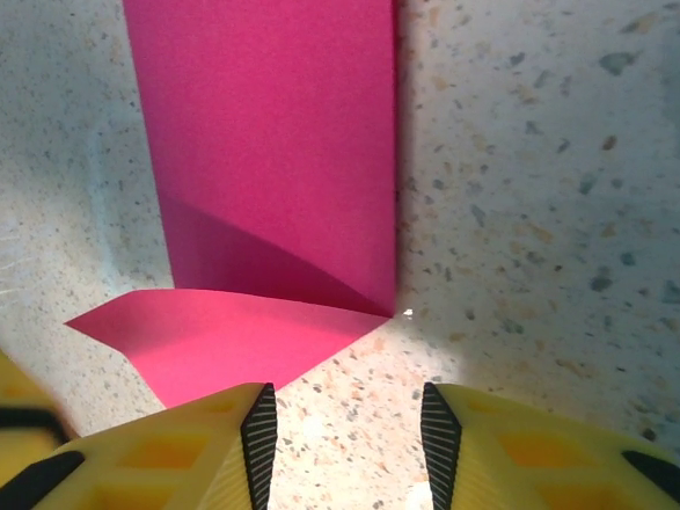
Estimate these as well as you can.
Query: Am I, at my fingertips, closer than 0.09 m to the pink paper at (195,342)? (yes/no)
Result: yes
